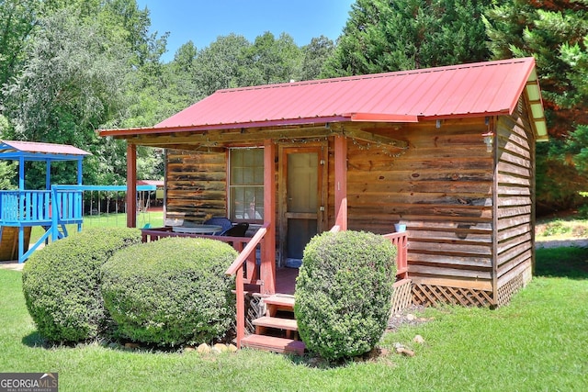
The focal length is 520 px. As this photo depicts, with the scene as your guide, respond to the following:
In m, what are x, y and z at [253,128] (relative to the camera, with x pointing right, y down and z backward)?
(-0.55, -0.90, -6.93)

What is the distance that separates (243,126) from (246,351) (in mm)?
2781

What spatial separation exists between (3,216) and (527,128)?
484 inches

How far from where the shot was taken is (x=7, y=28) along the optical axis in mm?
29375

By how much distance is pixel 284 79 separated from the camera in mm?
49562

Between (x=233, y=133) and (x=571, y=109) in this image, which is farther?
(x=571, y=109)

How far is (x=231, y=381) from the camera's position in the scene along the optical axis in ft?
16.2

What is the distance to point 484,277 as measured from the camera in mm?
7590

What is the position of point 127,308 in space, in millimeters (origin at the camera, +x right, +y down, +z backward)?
(-1870, 1257, -5797)

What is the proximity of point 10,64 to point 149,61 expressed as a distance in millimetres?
18245

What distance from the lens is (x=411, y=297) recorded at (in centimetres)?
801

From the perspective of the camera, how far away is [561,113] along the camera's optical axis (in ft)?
42.9

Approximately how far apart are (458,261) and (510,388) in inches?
129

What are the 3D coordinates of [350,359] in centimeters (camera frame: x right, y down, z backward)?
(59, 171, -540)

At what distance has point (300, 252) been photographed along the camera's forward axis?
9.27m

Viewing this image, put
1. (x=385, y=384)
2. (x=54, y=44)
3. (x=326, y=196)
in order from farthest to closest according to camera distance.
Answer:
(x=54, y=44)
(x=326, y=196)
(x=385, y=384)

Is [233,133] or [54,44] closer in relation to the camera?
[233,133]

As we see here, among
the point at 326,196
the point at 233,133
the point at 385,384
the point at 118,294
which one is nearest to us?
the point at 385,384

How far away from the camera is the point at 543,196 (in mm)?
17438

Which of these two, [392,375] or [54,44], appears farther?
[54,44]

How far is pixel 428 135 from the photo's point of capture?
795cm

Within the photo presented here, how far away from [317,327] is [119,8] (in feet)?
148

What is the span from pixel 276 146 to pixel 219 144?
1.08 m
